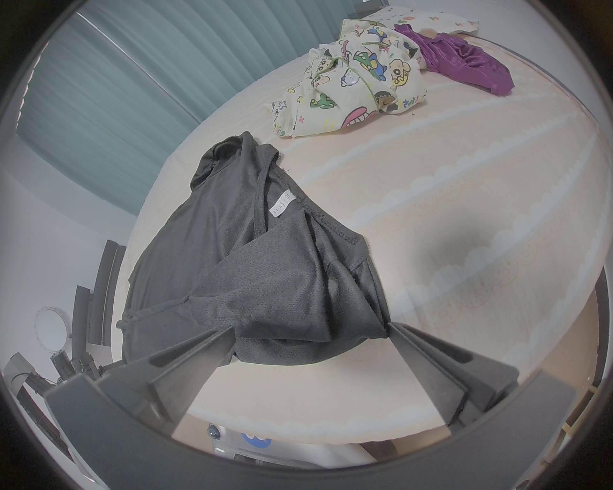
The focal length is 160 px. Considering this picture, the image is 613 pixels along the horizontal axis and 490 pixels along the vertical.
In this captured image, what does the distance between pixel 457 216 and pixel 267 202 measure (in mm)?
185

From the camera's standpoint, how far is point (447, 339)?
0.075 meters

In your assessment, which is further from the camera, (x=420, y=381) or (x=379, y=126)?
(x=379, y=126)

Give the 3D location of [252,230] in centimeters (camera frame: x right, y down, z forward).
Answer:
(-5.7, -1.6, 16.9)

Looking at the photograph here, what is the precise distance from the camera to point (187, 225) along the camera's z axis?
25.1 cm

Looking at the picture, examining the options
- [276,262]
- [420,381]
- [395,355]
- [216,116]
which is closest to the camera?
[420,381]

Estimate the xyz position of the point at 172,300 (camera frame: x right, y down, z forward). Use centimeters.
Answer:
(-19.1, 7.8, 18.9)

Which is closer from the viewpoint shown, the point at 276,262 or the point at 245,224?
the point at 276,262

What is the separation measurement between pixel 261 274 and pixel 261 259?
1.4cm

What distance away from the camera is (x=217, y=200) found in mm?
221

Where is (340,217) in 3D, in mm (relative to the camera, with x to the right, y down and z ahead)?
(31, -25, 143)

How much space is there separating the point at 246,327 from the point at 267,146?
22.5 centimetres

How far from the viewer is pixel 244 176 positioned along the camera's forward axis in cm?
20.2

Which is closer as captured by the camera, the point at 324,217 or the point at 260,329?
the point at 260,329

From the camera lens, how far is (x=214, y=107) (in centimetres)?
102.6

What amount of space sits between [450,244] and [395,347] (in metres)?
0.081

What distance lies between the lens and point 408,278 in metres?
0.101

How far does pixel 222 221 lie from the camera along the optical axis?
194 mm

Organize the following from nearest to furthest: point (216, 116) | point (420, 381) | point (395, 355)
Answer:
point (420, 381) → point (395, 355) → point (216, 116)

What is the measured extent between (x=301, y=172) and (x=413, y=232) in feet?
0.453

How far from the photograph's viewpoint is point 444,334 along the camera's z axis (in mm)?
77

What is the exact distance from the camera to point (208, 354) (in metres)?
0.062
